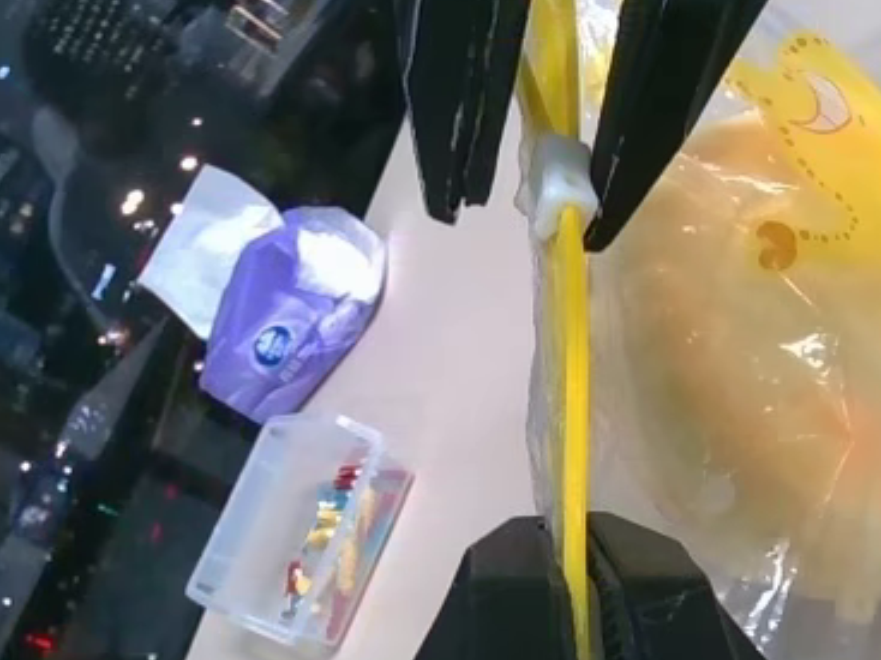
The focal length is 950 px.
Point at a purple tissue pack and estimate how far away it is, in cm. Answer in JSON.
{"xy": [303, 294], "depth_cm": 53.3}
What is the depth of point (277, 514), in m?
0.488
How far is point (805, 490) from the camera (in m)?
0.151
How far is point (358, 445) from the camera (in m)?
0.450
